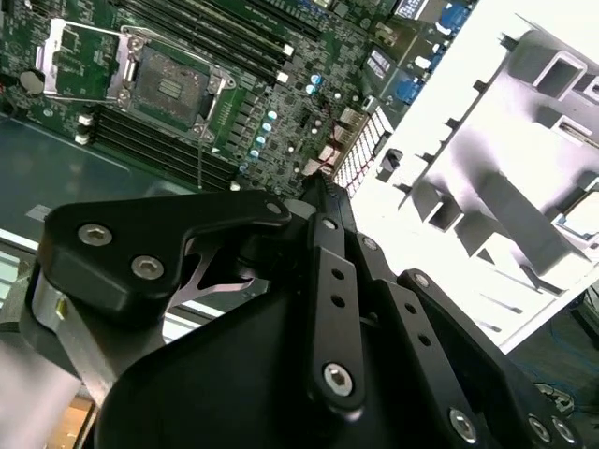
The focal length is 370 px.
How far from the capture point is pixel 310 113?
0.333 metres

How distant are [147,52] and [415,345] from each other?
1.072 feet

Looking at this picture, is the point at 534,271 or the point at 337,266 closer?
the point at 337,266

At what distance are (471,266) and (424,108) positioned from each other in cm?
31.9

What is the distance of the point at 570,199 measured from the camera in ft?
1.266

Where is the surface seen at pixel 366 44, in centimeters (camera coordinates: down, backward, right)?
(-14.7, -30.6, 5.7)

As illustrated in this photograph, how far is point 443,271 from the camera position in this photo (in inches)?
17.83

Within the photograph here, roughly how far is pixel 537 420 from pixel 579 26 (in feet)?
1.166

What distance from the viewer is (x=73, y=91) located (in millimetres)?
337

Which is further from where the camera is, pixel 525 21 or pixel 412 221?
pixel 412 221

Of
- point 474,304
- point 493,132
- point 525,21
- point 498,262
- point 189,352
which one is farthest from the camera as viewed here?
point 474,304

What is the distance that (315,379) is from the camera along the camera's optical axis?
63mm

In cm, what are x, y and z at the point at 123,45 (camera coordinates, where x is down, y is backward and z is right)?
(-14.6, -30.3, -14.5)

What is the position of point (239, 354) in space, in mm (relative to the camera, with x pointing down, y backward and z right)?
(25, -70, -11)

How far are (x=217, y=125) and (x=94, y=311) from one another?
297 mm

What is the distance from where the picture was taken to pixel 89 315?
72 mm

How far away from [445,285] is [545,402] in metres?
0.397

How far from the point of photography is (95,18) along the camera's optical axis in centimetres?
30.4

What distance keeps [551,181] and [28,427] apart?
59.2cm

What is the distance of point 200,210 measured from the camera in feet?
0.321

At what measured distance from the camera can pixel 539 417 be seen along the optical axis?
0.082 m

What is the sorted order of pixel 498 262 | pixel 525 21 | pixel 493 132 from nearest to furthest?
pixel 525 21 < pixel 493 132 < pixel 498 262

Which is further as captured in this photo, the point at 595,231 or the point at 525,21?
the point at 595,231
